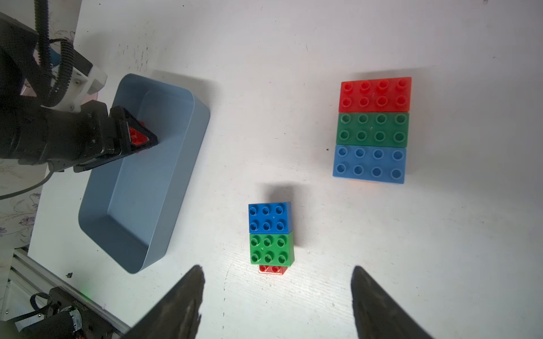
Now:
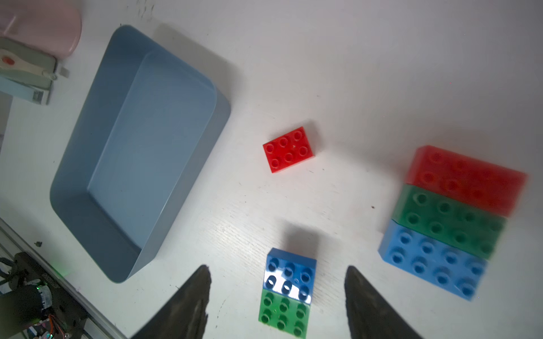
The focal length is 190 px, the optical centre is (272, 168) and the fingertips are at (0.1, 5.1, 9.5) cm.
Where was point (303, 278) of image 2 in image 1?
[278, 211]
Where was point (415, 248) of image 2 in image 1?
[351, 156]
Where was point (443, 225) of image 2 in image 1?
[365, 131]
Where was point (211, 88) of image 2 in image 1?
[192, 101]
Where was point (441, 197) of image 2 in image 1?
[358, 112]
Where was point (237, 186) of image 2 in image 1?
[223, 168]
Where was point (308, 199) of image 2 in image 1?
[278, 160]
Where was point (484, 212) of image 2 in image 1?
[390, 112]
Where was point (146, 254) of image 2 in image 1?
[154, 249]
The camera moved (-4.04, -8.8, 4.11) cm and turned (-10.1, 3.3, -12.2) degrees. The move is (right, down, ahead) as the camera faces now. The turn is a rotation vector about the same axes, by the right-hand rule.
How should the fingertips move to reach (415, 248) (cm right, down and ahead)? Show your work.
In image 1: (351, 156)
Lens distortion: small
With the camera's turn undone = (351, 156) rotated by (10.1, -3.3, 12.2) degrees = (344, 139)
Parallax in y = 139 - 248 = -109 px
Pixels from centre = 139 - 168 = -29 px
Depth = (focal length · move down - pixels from centre · move ahead) / parallax = (190 · (-8.8) - (-29) · 4.11) / (-109) = (-1672 - (-119.19)) / (-109) = -1552.81 / (-109) = 14.2 cm
Right of the camera ≈ 10.7 cm
Down from the camera ≈ 5.6 cm
Offset = (right, down, depth) - fingertips = (10.7, 5.6, 14.2) - (0.1, 5.1, 9.5) = (10.6, 0.5, 4.7) cm
If I closed now, would that point be between the fingertips? no
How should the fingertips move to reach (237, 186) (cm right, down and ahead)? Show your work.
In image 1: (223, 168)
Lens distortion: small
With the camera's turn undone = (223, 168) rotated by (10.1, -3.3, 12.2) degrees = (215, 122)
Parallax in y = 122 - 186 = -64 px
Pixels from centre = 122 - 168 = -46 px
Depth = (focal length · move down - pixels from centre · move ahead) / parallax = (190 · (-8.8) - (-46) · 4.11) / (-64) = (-1672 - (-189.06)) / (-64) = -1482.94 / (-64) = 23.2 cm
Right of the camera ≈ -4.2 cm
Down from the camera ≈ 2.0 cm
Offset = (right, down, depth) - fingertips = (-4.2, 2.0, 23.2) - (0.1, 5.1, 9.5) = (-4.3, -3.1, 13.7) cm
If I closed now, would that point be between the fingertips? no
